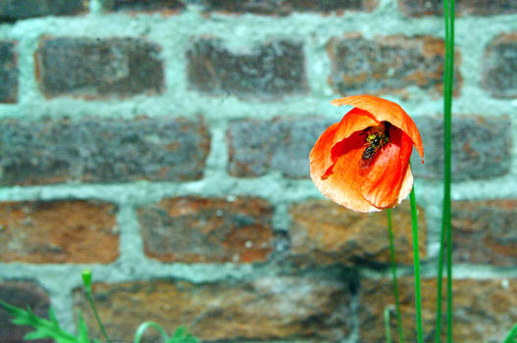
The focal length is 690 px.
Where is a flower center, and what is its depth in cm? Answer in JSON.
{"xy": [375, 139], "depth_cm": 40.1}
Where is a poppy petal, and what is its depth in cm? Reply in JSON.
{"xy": [386, 115], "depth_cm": 36.4}
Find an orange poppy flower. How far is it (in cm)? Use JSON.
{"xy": [366, 155], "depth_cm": 39.6}
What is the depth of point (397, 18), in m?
0.600
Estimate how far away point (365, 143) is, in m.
0.407
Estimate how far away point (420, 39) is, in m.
0.599
